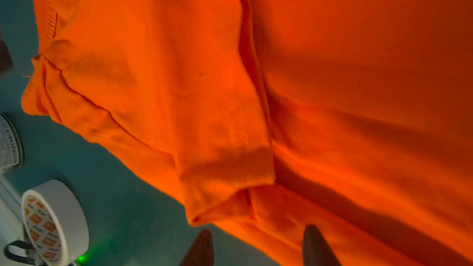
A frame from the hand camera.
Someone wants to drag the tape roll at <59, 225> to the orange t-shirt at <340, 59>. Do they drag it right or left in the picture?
Right

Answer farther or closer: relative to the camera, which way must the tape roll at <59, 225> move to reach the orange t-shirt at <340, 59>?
Closer

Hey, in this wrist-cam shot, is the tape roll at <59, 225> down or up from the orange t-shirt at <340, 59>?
Down

